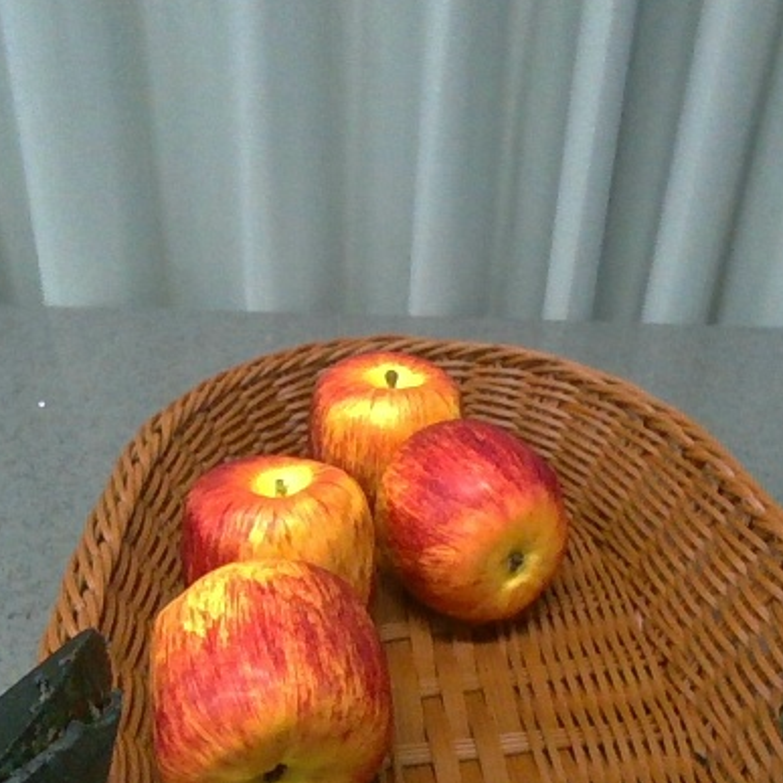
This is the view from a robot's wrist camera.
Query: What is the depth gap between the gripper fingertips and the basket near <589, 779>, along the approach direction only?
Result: About 9.1 cm
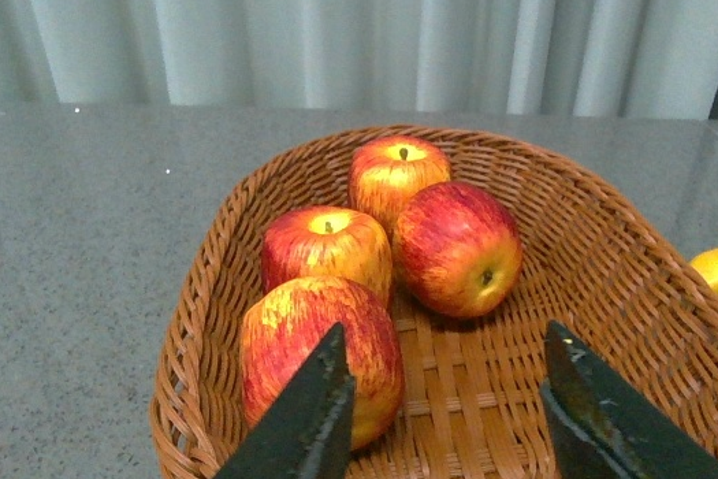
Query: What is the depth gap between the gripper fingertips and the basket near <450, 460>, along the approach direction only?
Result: About 7.2 cm
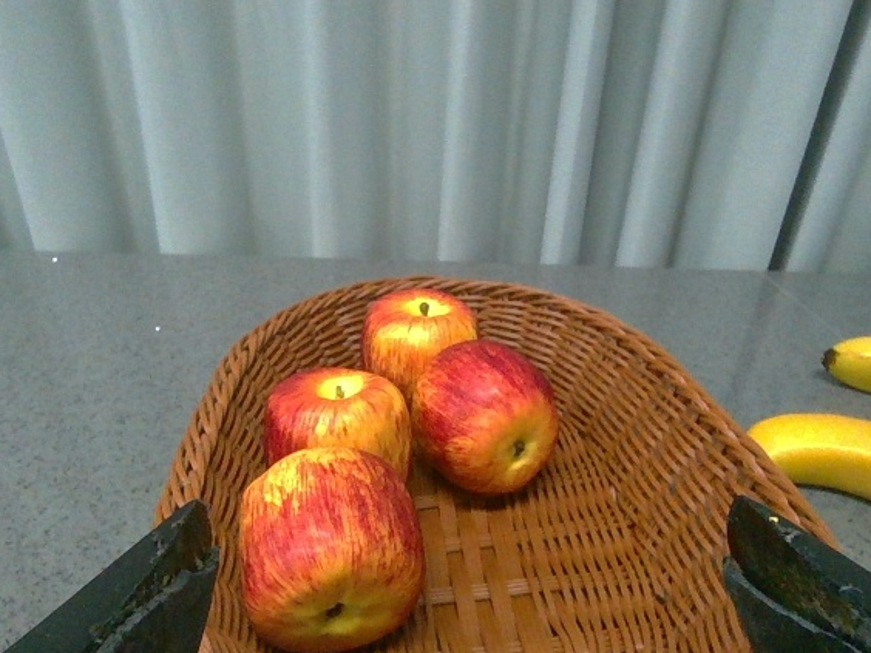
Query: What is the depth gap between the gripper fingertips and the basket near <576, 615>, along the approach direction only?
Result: About 9.1 cm
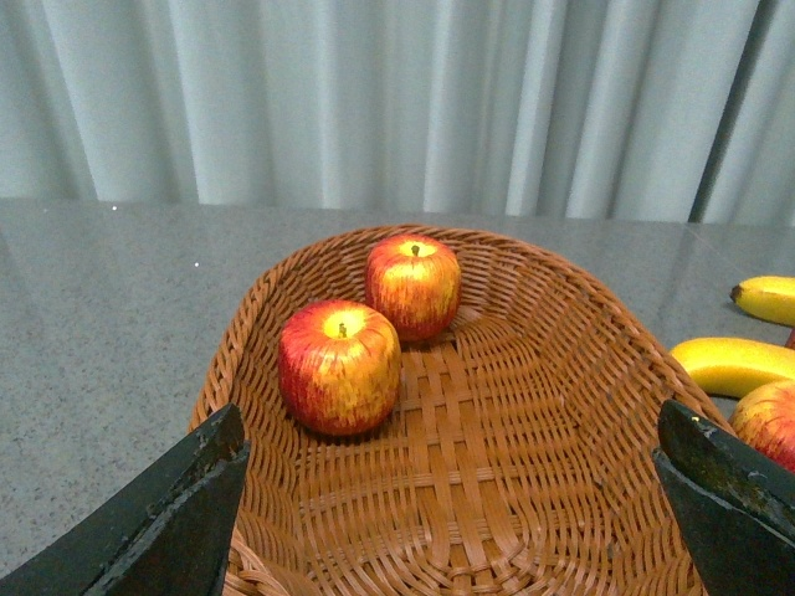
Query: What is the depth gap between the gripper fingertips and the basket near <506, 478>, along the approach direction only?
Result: About 10.2 cm
